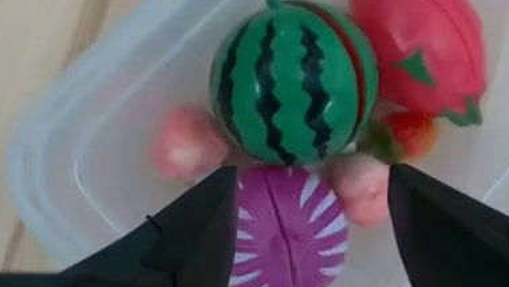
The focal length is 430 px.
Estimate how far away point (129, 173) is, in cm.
19.1
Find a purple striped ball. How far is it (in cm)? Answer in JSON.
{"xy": [289, 230], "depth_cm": 15.3}
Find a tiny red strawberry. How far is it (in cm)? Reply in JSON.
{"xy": [411, 133], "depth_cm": 18.1}
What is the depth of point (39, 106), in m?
0.19
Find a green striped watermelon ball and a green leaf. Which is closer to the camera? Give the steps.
Green striped watermelon ball: pixel (294, 95), depth ≈ 14.0 cm
Green leaf: pixel (417, 69), depth ≈ 16.3 cm
Compare the depths: 14.0 < 16.3
Answer: green striped watermelon ball
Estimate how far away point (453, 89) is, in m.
0.16
